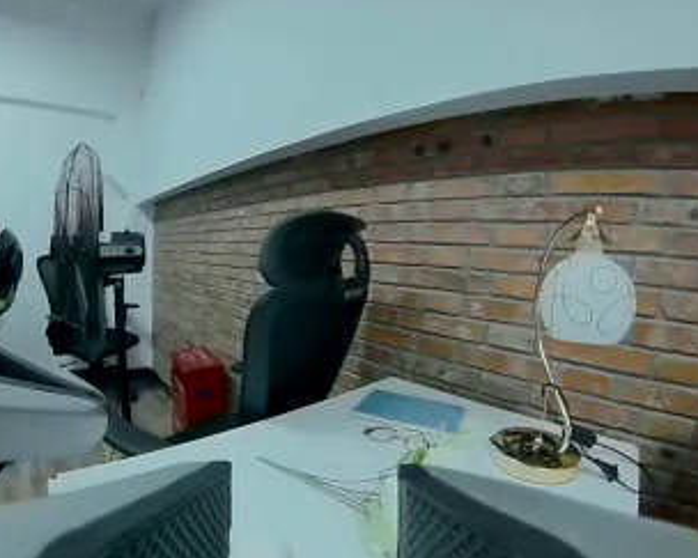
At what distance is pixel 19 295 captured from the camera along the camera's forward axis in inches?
75.08

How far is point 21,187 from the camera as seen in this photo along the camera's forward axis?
1.872 m

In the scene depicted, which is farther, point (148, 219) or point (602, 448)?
point (148, 219)

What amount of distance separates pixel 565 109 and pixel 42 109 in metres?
3.099

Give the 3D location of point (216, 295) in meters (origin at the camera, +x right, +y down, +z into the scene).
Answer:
(-0.681, 0.080, 1.725)

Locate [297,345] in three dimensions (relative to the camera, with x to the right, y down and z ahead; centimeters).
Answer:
(-10.1, 13.0, 66.9)

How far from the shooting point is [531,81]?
60.9 cm

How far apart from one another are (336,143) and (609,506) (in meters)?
1.170

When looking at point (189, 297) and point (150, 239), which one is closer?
point (189, 297)

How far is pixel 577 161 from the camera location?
2.226 feet

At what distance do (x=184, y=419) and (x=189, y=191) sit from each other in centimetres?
133.1

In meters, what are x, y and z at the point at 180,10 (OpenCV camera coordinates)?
(-1.112, -1.871, 1.920)

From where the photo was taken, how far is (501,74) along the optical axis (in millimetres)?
649

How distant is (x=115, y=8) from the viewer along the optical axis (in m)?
2.114

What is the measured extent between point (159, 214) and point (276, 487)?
2.482 m

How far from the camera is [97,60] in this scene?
6.930 ft

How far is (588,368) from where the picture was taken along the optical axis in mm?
657

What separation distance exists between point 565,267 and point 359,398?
513 millimetres

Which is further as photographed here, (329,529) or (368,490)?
(368,490)

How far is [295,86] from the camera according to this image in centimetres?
108.9

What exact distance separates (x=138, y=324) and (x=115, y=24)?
8.208 ft

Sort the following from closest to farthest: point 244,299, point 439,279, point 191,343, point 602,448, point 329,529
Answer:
point 329,529 → point 602,448 → point 439,279 → point 244,299 → point 191,343

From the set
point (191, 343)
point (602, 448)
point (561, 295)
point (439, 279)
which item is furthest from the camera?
point (191, 343)
